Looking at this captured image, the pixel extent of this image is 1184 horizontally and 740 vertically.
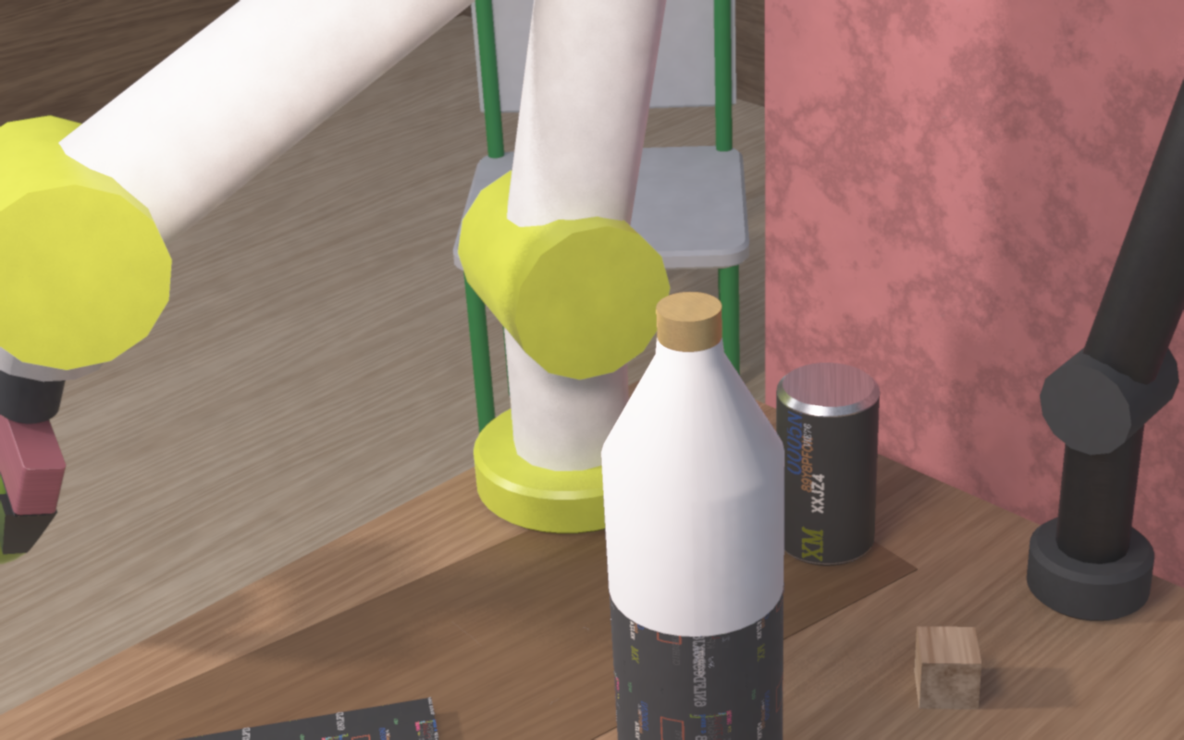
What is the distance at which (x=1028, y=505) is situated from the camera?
1.323 metres

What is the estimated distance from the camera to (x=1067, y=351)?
1238 millimetres

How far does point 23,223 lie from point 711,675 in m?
0.429

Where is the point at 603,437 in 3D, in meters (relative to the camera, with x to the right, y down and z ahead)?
(0.008, 0.047, 1.166)

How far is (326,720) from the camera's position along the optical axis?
3.248 ft

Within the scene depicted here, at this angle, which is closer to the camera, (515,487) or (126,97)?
(126,97)

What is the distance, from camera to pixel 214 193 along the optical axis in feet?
3.136

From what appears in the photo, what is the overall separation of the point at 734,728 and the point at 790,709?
6.29 inches

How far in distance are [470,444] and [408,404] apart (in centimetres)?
19.0

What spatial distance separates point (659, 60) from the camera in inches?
107.31

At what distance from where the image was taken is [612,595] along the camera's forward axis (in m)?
0.840

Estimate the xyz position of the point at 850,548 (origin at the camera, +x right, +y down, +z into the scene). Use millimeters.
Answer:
(170, 118, 1109)

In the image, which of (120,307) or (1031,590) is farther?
(1031,590)

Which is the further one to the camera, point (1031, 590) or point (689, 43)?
point (689, 43)

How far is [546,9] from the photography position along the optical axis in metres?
1.043

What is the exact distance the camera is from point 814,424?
1062 millimetres

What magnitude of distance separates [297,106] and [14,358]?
0.214 m
